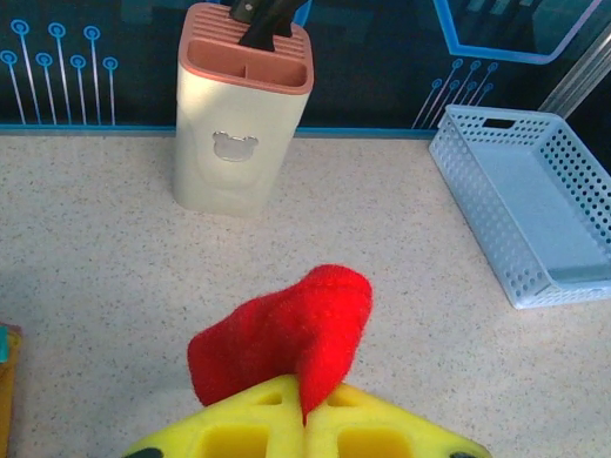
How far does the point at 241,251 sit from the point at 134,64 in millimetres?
275

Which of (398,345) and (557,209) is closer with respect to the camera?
(398,345)

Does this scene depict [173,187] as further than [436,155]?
No

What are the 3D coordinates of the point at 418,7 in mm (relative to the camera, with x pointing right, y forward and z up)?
(156, 632, 305)

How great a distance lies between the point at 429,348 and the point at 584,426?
0.667 feet

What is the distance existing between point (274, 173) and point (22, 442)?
0.35 meters

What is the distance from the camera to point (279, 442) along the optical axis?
66 millimetres

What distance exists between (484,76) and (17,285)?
747 mm

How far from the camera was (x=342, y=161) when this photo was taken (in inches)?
27.68

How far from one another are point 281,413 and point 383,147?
0.71m

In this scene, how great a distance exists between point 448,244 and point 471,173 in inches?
4.47

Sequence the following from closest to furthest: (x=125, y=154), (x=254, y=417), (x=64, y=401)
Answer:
(x=254, y=417) → (x=64, y=401) → (x=125, y=154)

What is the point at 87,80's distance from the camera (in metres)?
0.57

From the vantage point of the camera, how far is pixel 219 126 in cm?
46.2

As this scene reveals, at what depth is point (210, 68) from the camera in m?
0.46

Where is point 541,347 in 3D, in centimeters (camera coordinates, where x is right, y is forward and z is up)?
(30.4, 59.0, -15.3)

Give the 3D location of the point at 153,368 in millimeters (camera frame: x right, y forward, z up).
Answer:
(-148, 438, -135)

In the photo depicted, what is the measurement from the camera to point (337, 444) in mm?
68

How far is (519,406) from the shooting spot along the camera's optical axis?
0.53 meters

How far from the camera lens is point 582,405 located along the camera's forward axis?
0.55 meters

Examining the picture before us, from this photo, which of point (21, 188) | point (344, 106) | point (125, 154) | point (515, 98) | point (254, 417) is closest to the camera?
point (254, 417)

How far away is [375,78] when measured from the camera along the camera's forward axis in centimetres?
71.1

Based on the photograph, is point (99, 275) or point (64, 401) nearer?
point (64, 401)
